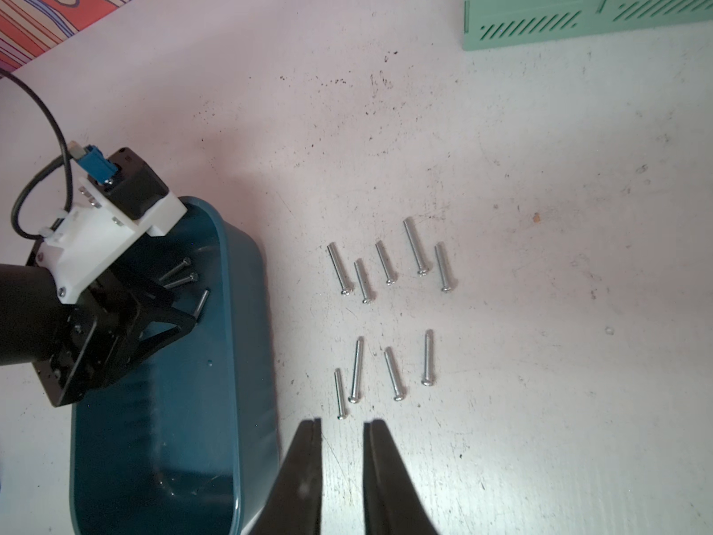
Forward distance along the approach axis, fingertips to the long thin silver screw located at (390, 359), in mm? Answer: 109
Say whether the arm needs to shift left or right to align with the long thin silver screw located at (390, 359). Answer: right
